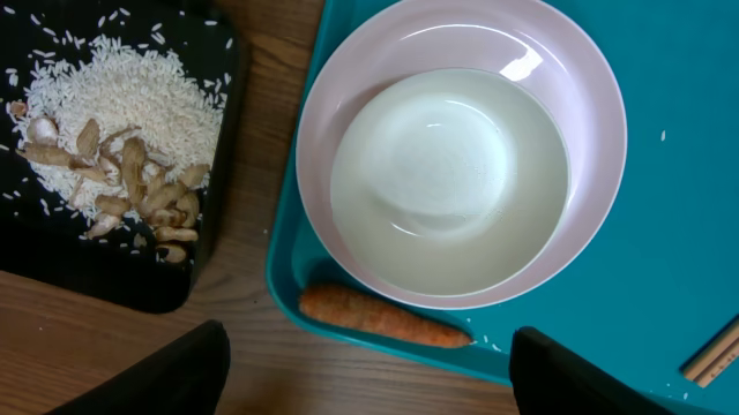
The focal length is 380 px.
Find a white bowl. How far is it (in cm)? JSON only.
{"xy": [462, 173], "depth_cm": 23.8}
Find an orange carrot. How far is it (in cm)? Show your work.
Pixel: (387, 317)
Edge pixels: (300, 295), (471, 338)
Size in the image = √((471 - 300)² + (338 - 295)²) = 176 px
Actual size ≈ 12.5 cm
Distance from the camera = focal length · actual size / size in the image = 380 · 12.5 / 176 = 27.0 cm
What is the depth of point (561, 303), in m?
0.264
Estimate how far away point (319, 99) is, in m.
0.208
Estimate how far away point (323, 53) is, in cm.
20.7
